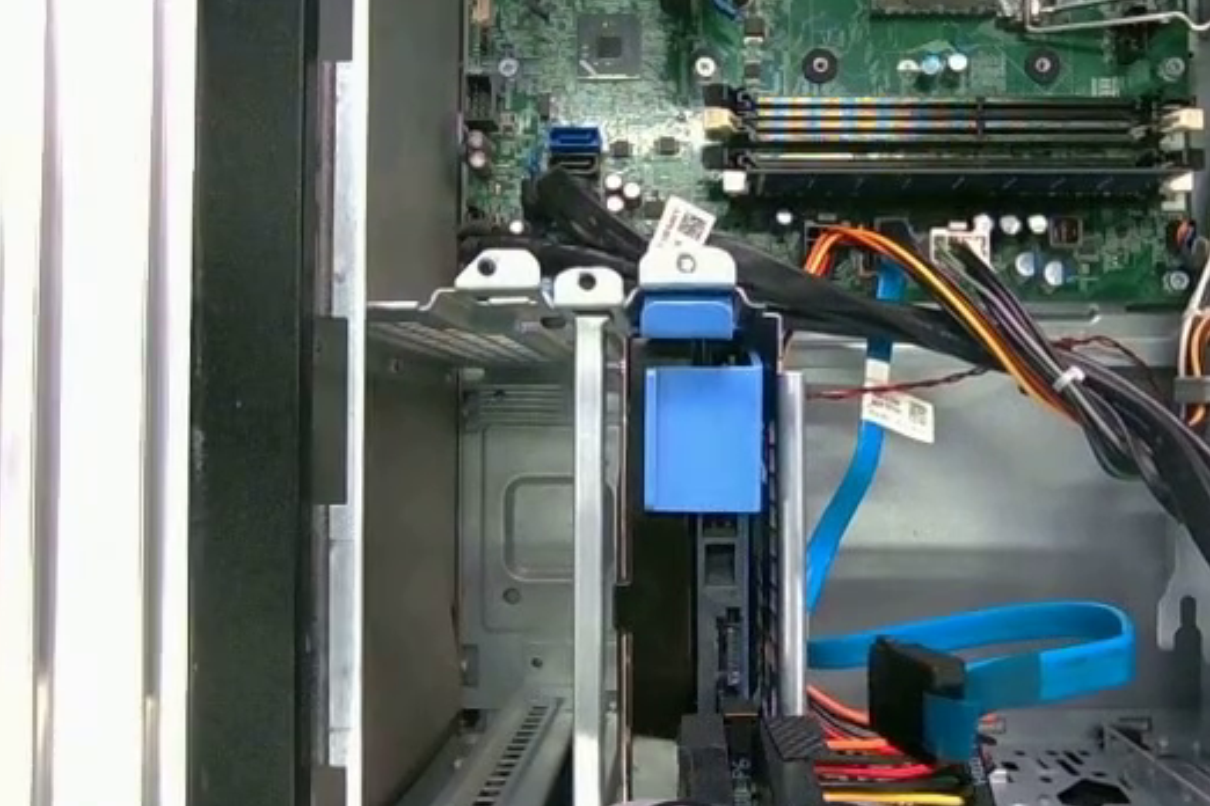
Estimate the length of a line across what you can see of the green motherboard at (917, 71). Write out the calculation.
True span ≈ 24.3 cm
Edge pixels: (469, 71), (1190, 71)
Span in the image = 1190 - 469 = 721 px
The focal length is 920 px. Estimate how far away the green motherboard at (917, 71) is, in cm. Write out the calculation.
Distance from the camera = focal length * true span / span in the image = 920 * 24.3 / 721 = 31.0 cm
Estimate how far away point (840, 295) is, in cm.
24.6
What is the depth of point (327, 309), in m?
0.156
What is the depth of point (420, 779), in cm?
24.8
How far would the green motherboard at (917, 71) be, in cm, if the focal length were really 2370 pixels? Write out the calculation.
Distance from the camera = focal length * true span / span in the image = 2370 * 24.3 / 721 = 79.9 cm
